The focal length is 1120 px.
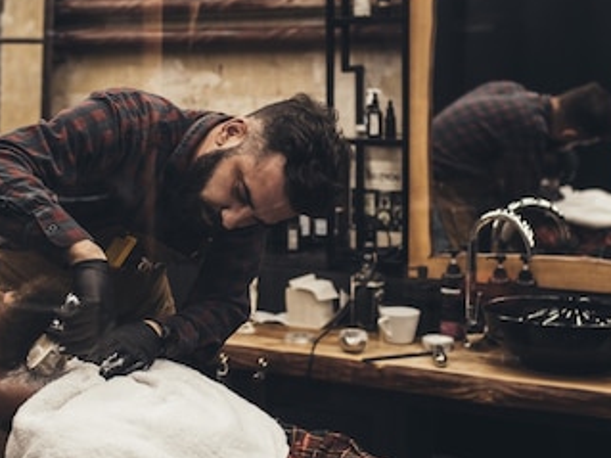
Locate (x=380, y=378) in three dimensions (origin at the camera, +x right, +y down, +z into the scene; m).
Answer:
(0.19, 0.39, 2.90)

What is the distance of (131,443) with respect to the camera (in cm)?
190

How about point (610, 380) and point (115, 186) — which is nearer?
point (115, 186)

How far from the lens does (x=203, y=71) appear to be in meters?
3.13

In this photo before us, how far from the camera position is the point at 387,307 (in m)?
3.25

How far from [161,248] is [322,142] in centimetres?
38

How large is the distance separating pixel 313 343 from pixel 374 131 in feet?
2.27

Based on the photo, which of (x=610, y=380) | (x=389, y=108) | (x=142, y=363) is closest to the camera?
(x=142, y=363)

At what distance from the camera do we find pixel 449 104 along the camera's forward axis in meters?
3.27

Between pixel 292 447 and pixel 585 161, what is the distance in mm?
1305

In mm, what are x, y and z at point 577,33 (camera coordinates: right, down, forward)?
(733, -527, 3050)

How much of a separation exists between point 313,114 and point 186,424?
2.19 feet

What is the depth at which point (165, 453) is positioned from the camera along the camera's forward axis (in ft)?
6.41

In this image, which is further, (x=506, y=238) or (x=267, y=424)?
(x=506, y=238)

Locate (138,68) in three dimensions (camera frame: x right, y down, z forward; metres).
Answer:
(-0.46, -0.44, 3.07)

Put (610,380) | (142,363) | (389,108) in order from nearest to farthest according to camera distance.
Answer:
(142,363) < (610,380) < (389,108)

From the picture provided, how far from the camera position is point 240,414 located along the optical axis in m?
2.22

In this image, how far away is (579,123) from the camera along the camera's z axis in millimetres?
3107

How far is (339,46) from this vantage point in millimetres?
3326

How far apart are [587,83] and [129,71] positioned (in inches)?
48.8

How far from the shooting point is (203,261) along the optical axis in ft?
7.47

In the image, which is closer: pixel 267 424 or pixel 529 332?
pixel 267 424

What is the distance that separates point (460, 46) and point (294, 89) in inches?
19.5
